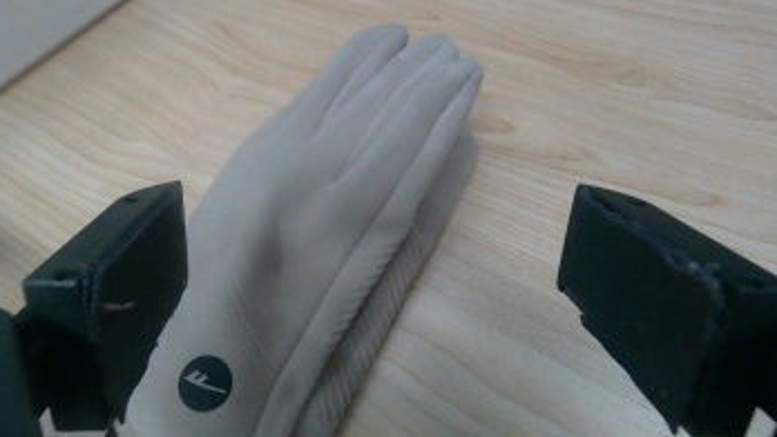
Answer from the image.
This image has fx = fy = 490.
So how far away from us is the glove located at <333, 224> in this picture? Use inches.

6.9 in

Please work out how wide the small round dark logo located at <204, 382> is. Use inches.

0.6 in

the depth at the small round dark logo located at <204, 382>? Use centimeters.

14.0 cm

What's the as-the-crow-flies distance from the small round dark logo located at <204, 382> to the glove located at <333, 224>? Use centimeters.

6.7 cm

